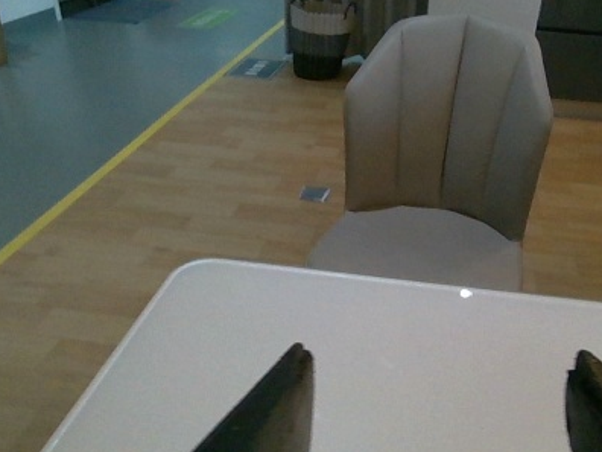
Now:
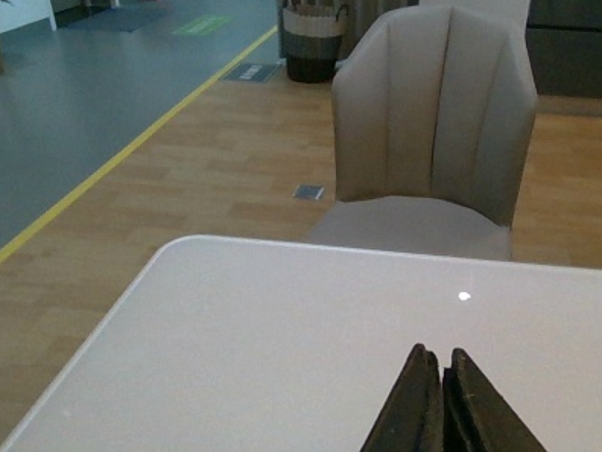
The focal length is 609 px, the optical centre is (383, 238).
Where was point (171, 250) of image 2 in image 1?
[185, 273]
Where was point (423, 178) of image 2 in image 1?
[433, 190]
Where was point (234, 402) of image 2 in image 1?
hidden
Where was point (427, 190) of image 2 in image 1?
[438, 203]
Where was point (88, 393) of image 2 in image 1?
[99, 432]
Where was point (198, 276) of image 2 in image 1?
[209, 302]
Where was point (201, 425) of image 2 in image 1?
out of view
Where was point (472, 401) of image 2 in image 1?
on the gripper
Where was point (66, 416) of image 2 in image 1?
out of view
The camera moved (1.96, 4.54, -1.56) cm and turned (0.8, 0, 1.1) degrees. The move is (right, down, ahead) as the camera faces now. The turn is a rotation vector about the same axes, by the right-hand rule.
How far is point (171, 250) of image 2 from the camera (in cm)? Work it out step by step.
Match in image 1: (185, 273)
Lens distortion: small
Corrected for the turn = (185, 273) rotated by (-0.8, 0, -1.1) degrees = (186, 285)
Disparity in y = 285 - 250 = 35 px
Pixels from centre = 285 - 238 = 47 px
Depth = (focal length * move down - pixels from centre * move ahead) / disparity = (609 * 4.54 - 47 * (-1.56)) / 35 = (2764.86 - (-73.32)) / 35 = 2838.18 / 35 = 81.1 cm
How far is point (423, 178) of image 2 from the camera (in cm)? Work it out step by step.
Match in image 1: (433, 190)
Lens distortion: small
Corrected for the turn = (433, 190) rotated by (-0.8, 0, -1.1) degrees = (432, 198)
Disparity in y = 198 - 178 = 20 px
Pixels from centre = 198 - 238 = -40 px
Depth = (focal length * move down - pixels from centre * move ahead) / disparity = (609 * 4.54 - (-40) * (-1.56)) / 20 = (2764.86 - 62.4) / 20 = 2702.46 / 20 = 135.1 cm
